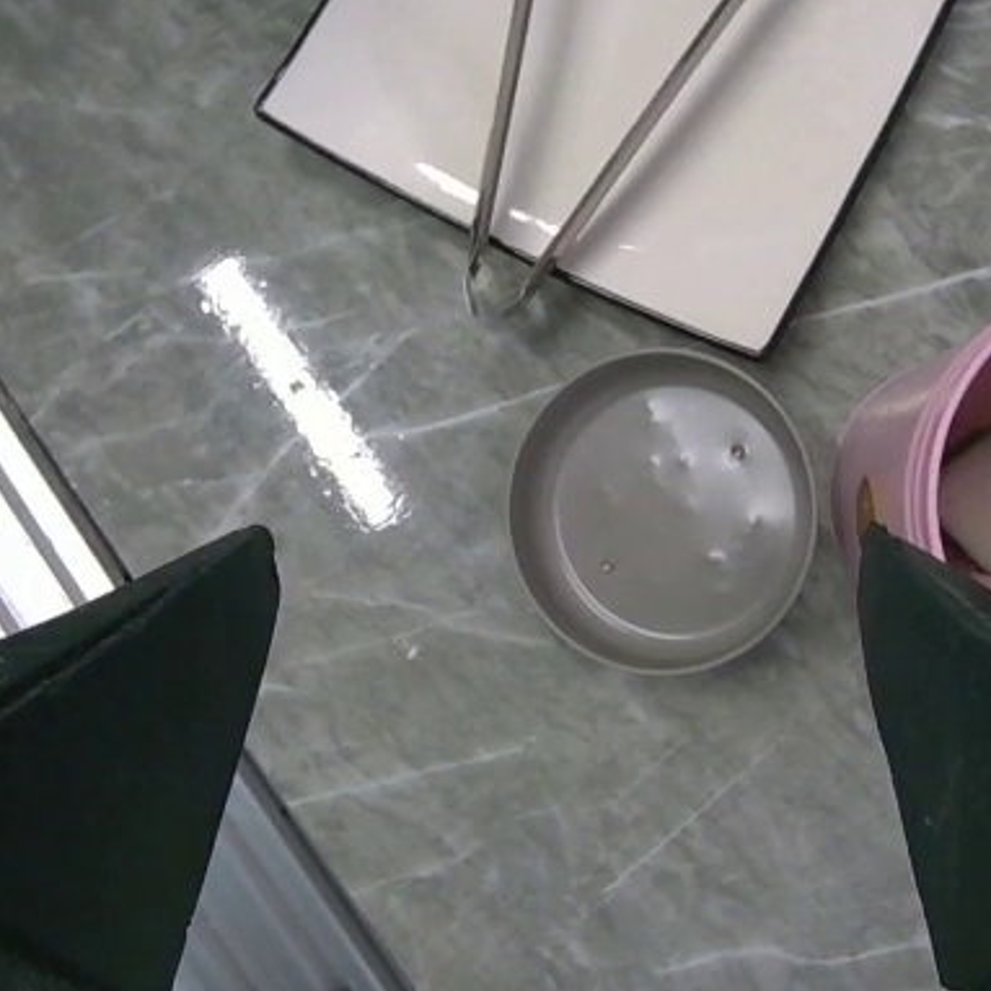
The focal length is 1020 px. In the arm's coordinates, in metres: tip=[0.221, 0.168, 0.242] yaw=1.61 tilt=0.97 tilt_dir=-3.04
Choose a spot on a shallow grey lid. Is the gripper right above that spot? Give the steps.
Shallow grey lid: at (661, 495)
Spot straight below the gripper: (647, 534)
Gap right in the picture ≈ 0.006 m
Gap up in the picture ≈ 0.015 m
Picture right, in the arm's axes = (cos(yaw), sin(yaw)) = (cos(1.61), sin(1.61)) = (-0.039, 0.999)
Picture up, in the arm's axes = (-sin(yaw), cos(yaw)) = (-0.999, -0.039)
Move = gap right · picture right + gap up · picture up = 0.006 · (-0.039, 0.999) + 0.015 · (-0.999, -0.039) = (-0.015, 0.005) m
Target = tip + move = (0.221, 0.168) + (-0.015, 0.005) = (0.206, 0.173) m
Distance to move = √((-0.015)² + 0.005²) = 0.016 m
Lined up (within 0.02 m)? 0.016 < 0.02, so yes
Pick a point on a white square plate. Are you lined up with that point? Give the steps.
White square plate: at (707, 239)
Spot straight below the gripper: (647, 534)
Gap right in the picture ≈ 0.023 m
Gap up in the picture ≈ 0.107 m
Picture right, in the arm's axes = (cos(yaw), sin(yaw)) = (cos(1.61), sin(1.61)) = (-0.039, 0.999)
Picture up, in the arm's axes = (-sin(yaw), cos(yaw)) = (-0.999, -0.039)
Move = gap right · picture right + gap up · picture up = 0.023 · (-0.039, 0.999) + 0.107 · (-0.999, -0.039) = (-0.108, 0.019) m
Target = tip + move = (0.221, 0.168) + (-0.108, 0.019) = (0.113, 0.187) m
Distance to move = √((-0.108)² + 0.019²) = 0.110 m
Lined up (within 0.02 m)? 0.110 ≥ 0.02, so no
